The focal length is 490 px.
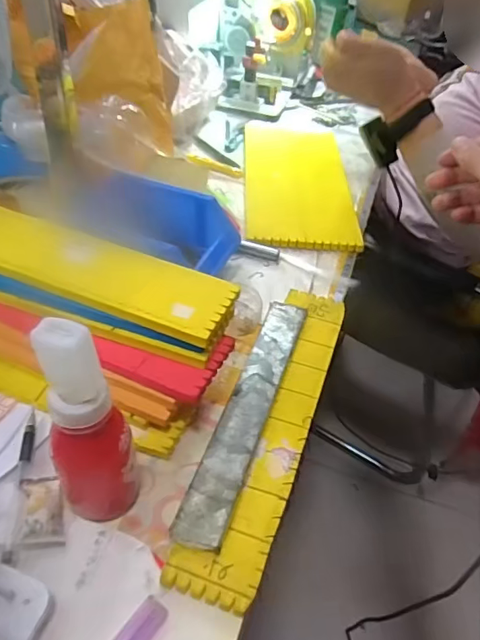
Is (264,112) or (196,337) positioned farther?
(264,112)

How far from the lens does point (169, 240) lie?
0.63 metres

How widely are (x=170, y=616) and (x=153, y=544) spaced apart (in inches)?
2.10

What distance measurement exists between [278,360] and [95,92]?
0.45m

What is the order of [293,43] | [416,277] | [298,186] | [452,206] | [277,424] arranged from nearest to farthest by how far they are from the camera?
[277,424] < [452,206] < [298,186] < [416,277] < [293,43]

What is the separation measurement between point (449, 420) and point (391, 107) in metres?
0.76

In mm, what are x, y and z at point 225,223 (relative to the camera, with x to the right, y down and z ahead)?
(-18, -122, 629)

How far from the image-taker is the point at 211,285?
1.533 feet

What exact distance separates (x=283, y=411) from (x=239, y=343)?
0.353ft

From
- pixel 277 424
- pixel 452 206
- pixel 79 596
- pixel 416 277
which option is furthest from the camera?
pixel 416 277

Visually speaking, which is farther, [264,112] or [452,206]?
[264,112]

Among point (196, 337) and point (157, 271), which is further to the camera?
point (157, 271)

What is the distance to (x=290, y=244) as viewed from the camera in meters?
0.67

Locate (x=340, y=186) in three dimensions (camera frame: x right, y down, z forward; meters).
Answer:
(0.161, -0.211, 0.783)

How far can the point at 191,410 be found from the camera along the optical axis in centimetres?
46.7

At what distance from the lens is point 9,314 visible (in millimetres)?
474

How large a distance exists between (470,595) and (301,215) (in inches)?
34.43

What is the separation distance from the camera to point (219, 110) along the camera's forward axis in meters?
1.03

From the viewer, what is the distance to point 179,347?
1.416 ft

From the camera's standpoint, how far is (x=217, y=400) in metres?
0.48

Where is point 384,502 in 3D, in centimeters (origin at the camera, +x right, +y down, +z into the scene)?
(35.5, 45.1, 119.5)

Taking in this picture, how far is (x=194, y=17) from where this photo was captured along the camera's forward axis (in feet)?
3.64

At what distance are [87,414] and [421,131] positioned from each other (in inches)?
23.47
